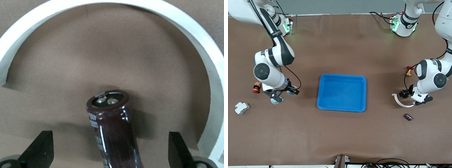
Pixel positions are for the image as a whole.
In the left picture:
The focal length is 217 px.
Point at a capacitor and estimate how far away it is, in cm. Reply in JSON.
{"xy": [115, 138], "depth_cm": 13.6}
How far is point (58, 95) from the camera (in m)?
0.155
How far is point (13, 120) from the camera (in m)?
0.159
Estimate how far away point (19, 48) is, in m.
0.144
